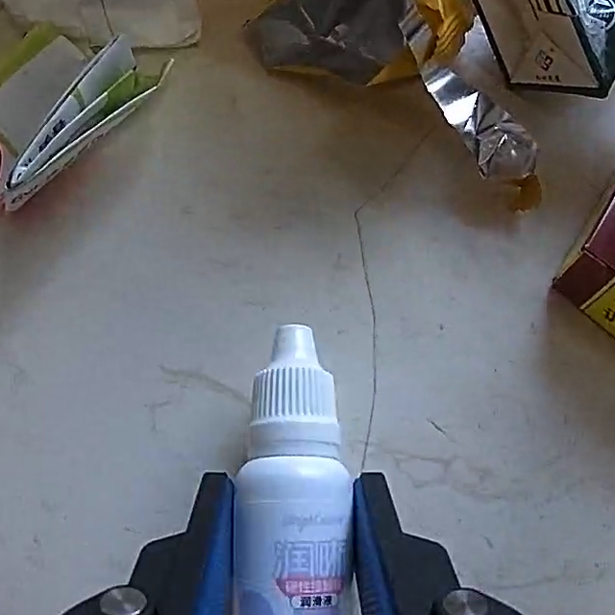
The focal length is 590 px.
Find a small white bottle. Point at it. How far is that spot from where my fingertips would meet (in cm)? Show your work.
Where the fingertips would meet: pixel (281, 496), depth ≈ 13.1 cm
Small white bottle: pixel (293, 571), depth ≈ 10.2 cm
Ahead = object depth − fingertip depth = 10.2 − 13.1 = -2.9 cm
Right of the fingertips ≈ 0.2 cm
Down from the fingertips ≈ 0.7 cm
Straight-line distance = √(ahead² + right² + down²) = √((-2.9)² + 0.2² + 0.7²) = 3.0 cm
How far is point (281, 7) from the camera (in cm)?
15.4
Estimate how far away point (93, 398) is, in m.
0.142
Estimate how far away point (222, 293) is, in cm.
15.1
